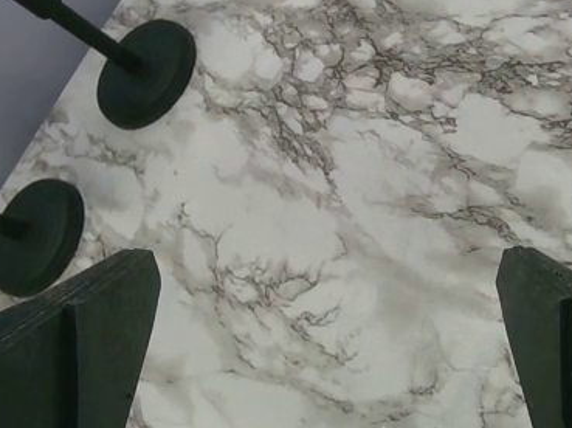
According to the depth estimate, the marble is 0.38 meters from the camera.
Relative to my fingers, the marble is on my right.
